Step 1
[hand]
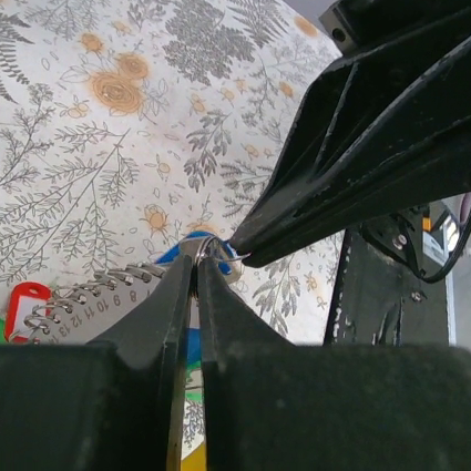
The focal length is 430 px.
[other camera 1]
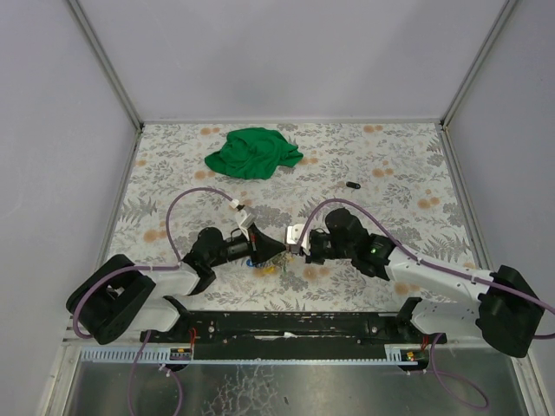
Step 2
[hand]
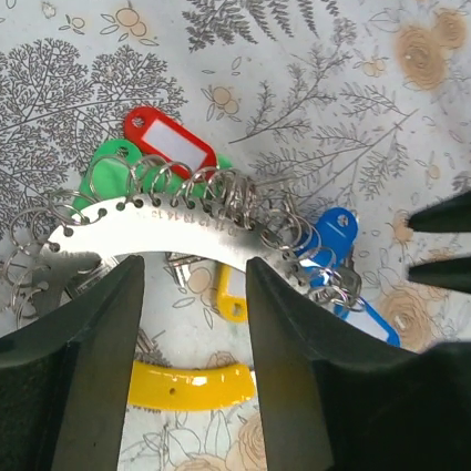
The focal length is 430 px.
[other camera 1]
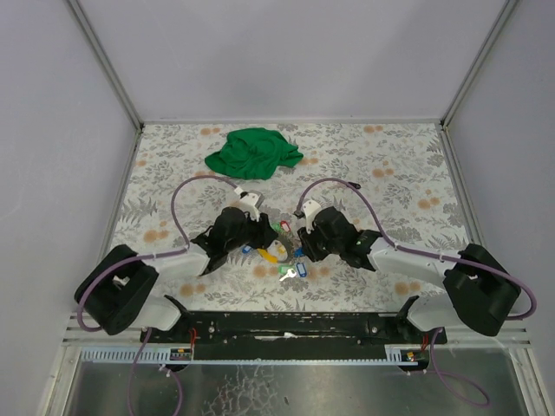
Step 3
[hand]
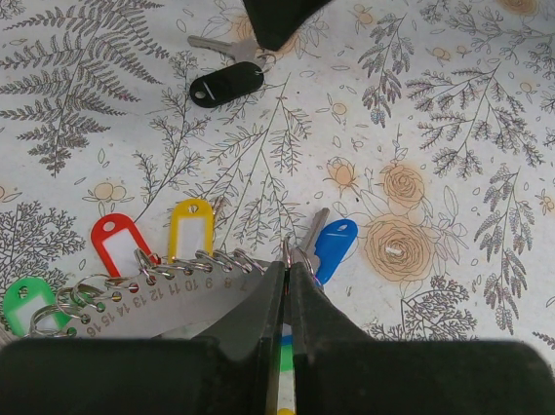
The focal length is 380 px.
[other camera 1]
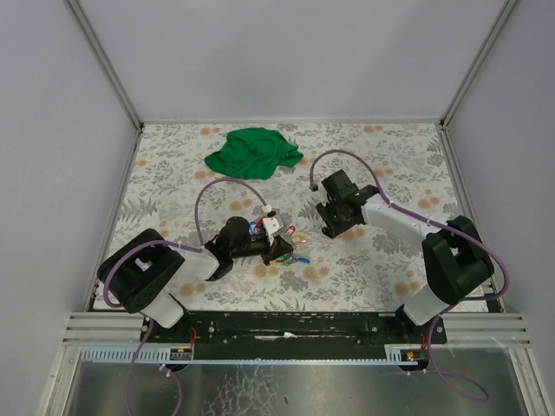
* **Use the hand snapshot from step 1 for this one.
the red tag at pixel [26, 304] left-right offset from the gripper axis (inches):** left by 3.4
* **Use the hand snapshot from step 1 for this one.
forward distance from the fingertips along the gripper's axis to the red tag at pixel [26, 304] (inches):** 0.9
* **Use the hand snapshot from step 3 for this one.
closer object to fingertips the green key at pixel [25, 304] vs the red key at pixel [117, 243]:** red key
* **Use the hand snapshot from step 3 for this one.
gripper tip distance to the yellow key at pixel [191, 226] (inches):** 2.9
